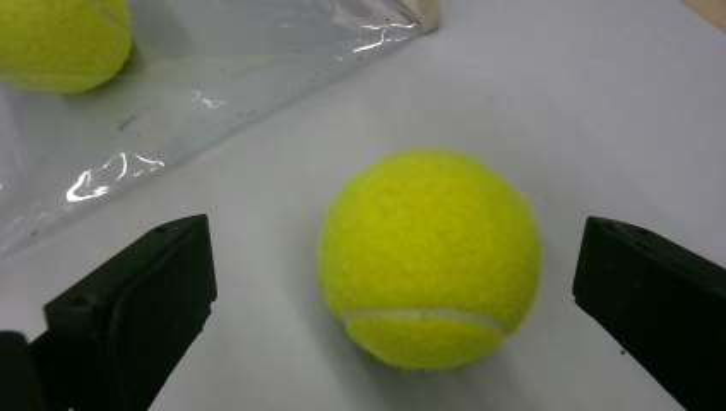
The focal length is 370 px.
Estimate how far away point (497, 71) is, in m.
0.179
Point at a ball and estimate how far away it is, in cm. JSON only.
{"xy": [432, 252], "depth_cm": 8.8}
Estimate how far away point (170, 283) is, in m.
0.071
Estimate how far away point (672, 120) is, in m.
0.163
